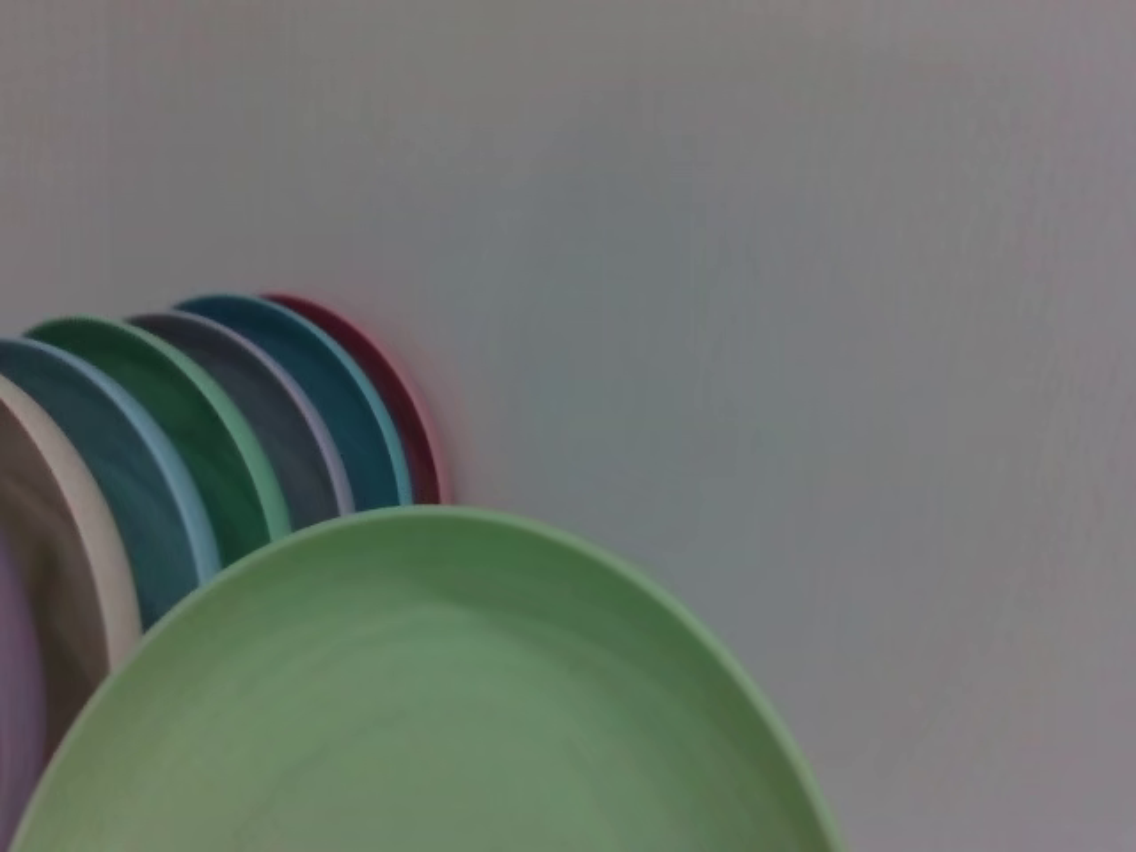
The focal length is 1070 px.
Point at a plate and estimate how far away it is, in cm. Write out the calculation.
Position in the image: (361, 425)
Edges: (233, 297), (410, 495)
Size in pixels = √((410 - 233)² + (495 - 297)²) = 266 px
Actual size ≈ 11.9 cm
Depth = focal length × actual size / size in pixels = 1070 × 11.9 / 266 = 47.9 cm
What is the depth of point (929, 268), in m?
0.410
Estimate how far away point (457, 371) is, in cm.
50.0
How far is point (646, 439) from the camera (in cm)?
46.8
